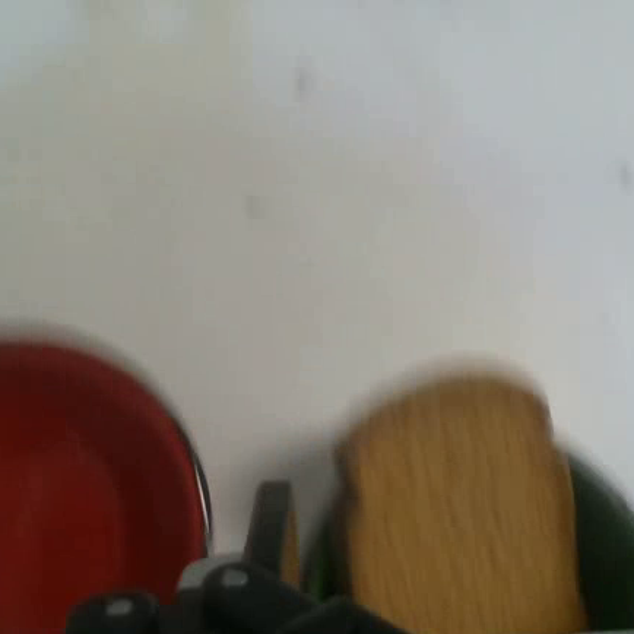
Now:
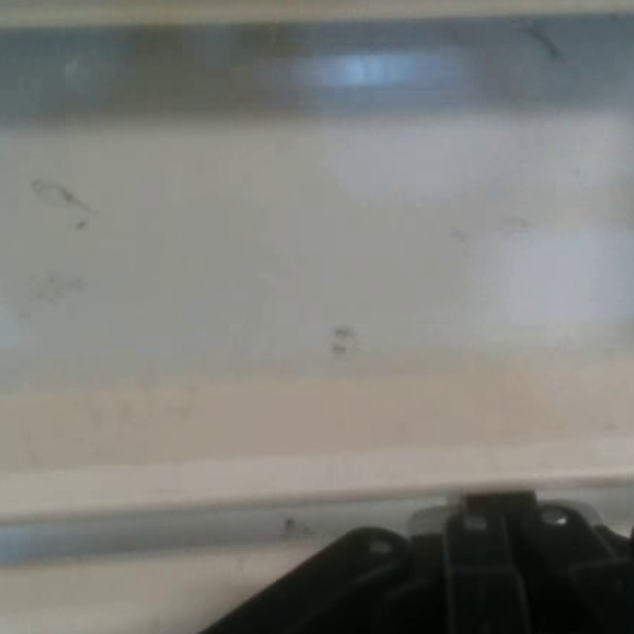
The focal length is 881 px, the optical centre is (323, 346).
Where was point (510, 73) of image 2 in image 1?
out of view
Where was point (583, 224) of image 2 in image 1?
[491, 22]
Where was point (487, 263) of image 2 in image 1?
[415, 39]
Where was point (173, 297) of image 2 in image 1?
[173, 24]
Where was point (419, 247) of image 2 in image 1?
[366, 19]
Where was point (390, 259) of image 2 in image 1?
[343, 24]
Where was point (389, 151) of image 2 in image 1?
out of view
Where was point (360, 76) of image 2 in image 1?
out of view
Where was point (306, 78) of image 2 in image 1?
out of view
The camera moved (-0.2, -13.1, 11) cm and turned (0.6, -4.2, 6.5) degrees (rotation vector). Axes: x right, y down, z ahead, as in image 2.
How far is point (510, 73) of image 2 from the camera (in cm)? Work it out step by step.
In image 1: out of view, so can't triangulate
Estimated depth ≈ 37.7 cm
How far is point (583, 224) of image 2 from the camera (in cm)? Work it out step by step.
In image 1: (491, 22)
Lens distortion: small
With the camera's turn undone = (491, 22) rotated by (-0.6, 4.2, -6.5) degrees = (520, 7)
Parallax in y = 7 - 224 = -217 px
Pixels from centre = 7 - 346 = -339 px
Depth = (focal length * move down - pixels from centre * move ahead) / parallax = (881 * (-13.1) - (-339) * 11) / (-217) = (-11541.1 - (-3729)) / (-217) = -7812.1 / (-217) = 36.0 cm
